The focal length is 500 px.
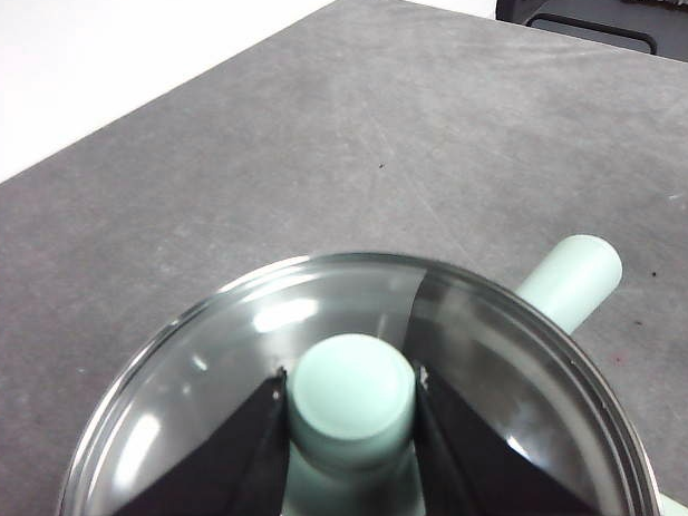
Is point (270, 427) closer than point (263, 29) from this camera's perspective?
Yes

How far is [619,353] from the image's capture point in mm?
329

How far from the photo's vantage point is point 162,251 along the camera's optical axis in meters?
0.41

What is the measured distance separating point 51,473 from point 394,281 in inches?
9.23

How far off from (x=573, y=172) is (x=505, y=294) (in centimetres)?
32.7

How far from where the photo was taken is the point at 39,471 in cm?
28.9

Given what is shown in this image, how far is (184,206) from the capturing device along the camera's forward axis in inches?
17.64

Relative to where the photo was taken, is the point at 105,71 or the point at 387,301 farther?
the point at 105,71

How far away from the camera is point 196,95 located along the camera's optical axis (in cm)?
58.5

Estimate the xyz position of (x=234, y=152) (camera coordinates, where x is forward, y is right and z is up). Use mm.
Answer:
(504, -108, 105)

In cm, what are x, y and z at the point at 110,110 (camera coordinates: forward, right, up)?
(55.0, -24.9, 15.8)

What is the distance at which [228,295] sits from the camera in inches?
7.29

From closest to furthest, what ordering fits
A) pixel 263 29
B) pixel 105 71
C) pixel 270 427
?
1. pixel 270 427
2. pixel 105 71
3. pixel 263 29

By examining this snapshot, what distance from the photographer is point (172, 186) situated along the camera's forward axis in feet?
1.53

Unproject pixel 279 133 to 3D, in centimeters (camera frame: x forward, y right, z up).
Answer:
(52.5, -6.7, 12.9)

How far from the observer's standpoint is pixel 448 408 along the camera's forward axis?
0.10m

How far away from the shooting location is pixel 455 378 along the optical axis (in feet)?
0.61

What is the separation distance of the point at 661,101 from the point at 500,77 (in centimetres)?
17.0

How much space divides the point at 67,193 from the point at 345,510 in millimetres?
452

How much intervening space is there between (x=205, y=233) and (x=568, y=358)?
322mm

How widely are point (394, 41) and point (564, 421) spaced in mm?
603

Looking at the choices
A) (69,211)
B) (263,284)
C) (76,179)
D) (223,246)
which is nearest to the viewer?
(263,284)

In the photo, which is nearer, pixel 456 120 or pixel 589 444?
pixel 589 444
